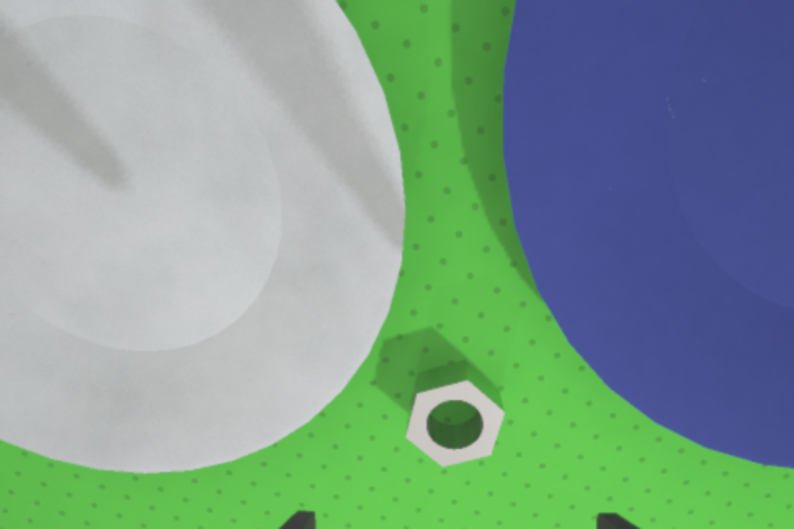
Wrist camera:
**you're the gripper. is the plate at (187, 224) less than 9 centimeters from your fingertips?
(A) No
(B) Yes**
(A)

**How do I get my jaws over to pixel (223, 317)? Need all three directions.
(A) 8.0 centimeters left; 4.1 centimeters up; 7.4 centimeters forward
(B) 8.0 centimeters right; 4.1 centimeters up; 7.4 centimeters forward
(C) 8.0 centimeters left; 4.1 centimeters down; 7.4 centimeters forward
(D) 8.0 centimeters right; 4.1 centimeters down; 7.4 centimeters forward**
(A)

**Is the gripper pointing at the nut at (464, 433) tightly enough, meaning within 2 centimeters?
(A) No
(B) Yes**
(B)

**How far is pixel (356, 328) displaced vertically from the end effector's aim, in the end effector frame?
(A) 3.9 centimeters up
(B) 3.9 centimeters down**
(A)

**Is pixel (356, 328) leftward or rightward of the gripper?
(A) right
(B) left**
(B)

